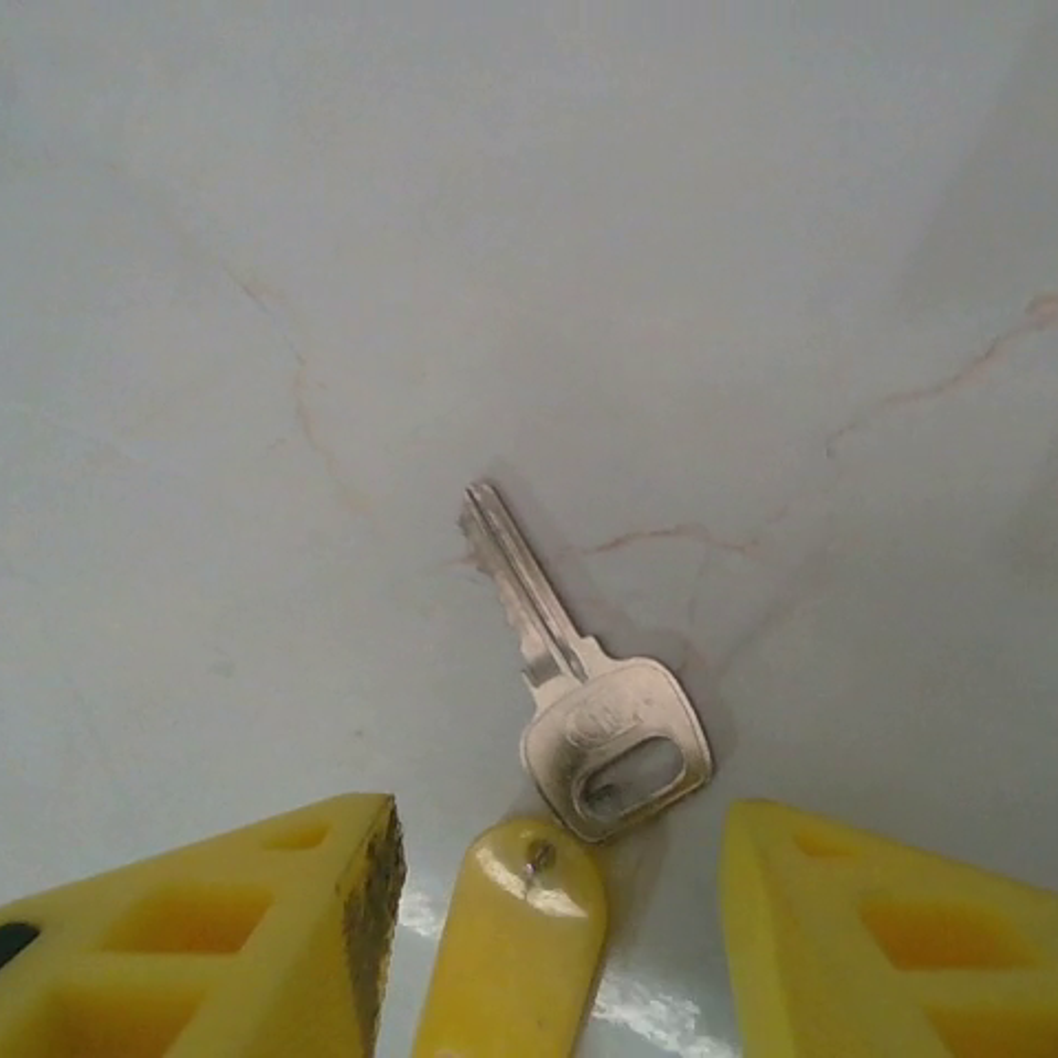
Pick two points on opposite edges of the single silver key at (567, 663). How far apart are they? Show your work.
True span ≈ 5.3 cm
Edge pixels: (467, 488), (653, 814)
Span in pixels = √((653 − 467)² + (814 − 488)²) = 375 px
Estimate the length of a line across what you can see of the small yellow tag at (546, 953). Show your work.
True span ≈ 2.2 cm
Edge pixels: (444, 928), (602, 967)
Span in pixels = √((602 − 444)² + (967 − 928)²) = 163 px
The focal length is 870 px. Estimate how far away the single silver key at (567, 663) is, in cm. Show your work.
Depth = focal length × true span / span in pixels = 870 × 5.3 / 375 = 12.3 cm
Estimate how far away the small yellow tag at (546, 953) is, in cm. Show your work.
Depth = focal length × true span / span in pixels = 870 × 2.2 / 163 = 11.7 cm
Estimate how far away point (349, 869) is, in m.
0.075
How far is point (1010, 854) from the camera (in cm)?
10.0
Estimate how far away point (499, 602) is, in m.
0.127
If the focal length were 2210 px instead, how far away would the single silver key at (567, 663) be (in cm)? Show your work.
Depth = focal length × true span / span in pixels = 2210 × 5.3 / 375 = 31.2 cm
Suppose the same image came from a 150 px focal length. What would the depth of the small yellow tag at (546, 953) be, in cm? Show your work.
Depth = focal length × true span / span in pixels = 150 × 2.2 / 163 = 2.0 cm
